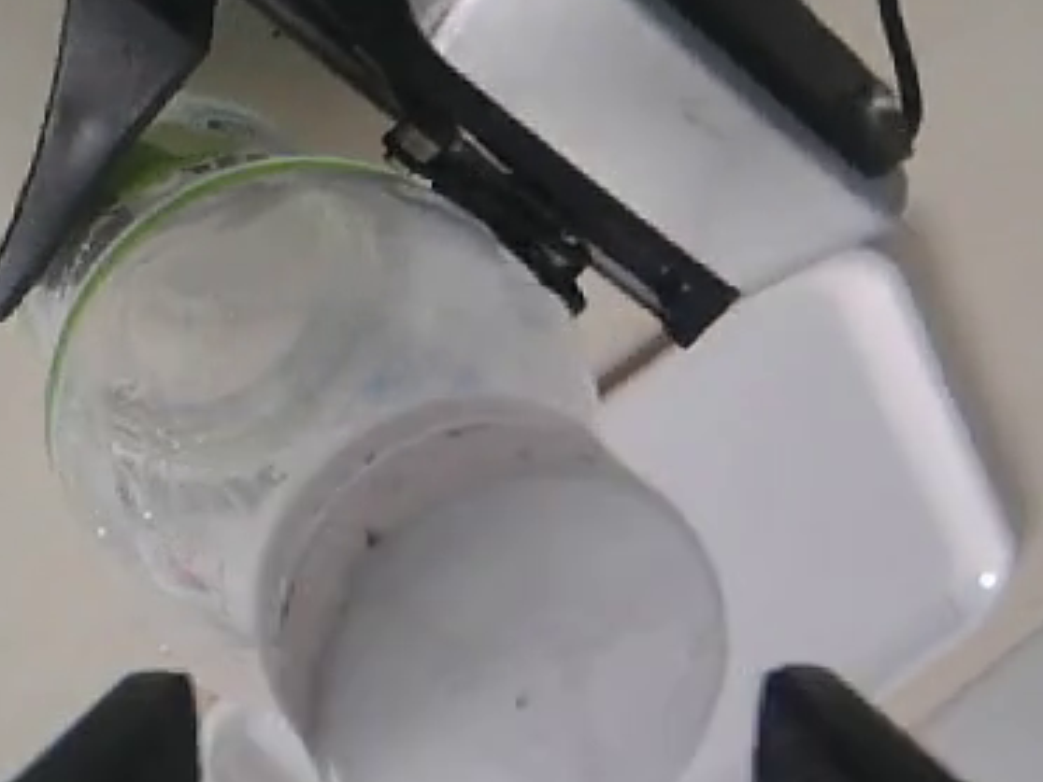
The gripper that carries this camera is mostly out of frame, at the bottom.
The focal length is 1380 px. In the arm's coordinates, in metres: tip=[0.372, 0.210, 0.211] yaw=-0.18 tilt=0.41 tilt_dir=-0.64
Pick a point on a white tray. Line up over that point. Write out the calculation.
White tray: at (803, 435)
Going straight down, the gripper lands at: (393, 609)
Error right in the picture ≈ 0.211 m
Error up in the picture ≈ -0.149 m, ignoring height (the point only appears above the landing spot because of the viewpoint)
Picture right, in the arm's axes = (cos(yaw), sin(yaw)) = (cos(-0.18), sin(-0.18)) = (0.984, -0.179)
Picture up, in the arm's axes = (-sin(yaw), cos(yaw)) = (0.179, 0.984)
Move = error right × picture right + error up × picture up = 0.211 × (0.984, -0.179) + (-0.149) × (0.179, 0.984) = (0.181, -0.184) m
New position = tip + move = (0.372, 0.210) + (0.181, -0.184) = (0.553, 0.026) m
Distance to move = √(0.181² + (-0.184)²) = 0.258 m
Lined up already (within 0.02 m)? 0.258 ≥ 0.02, so no
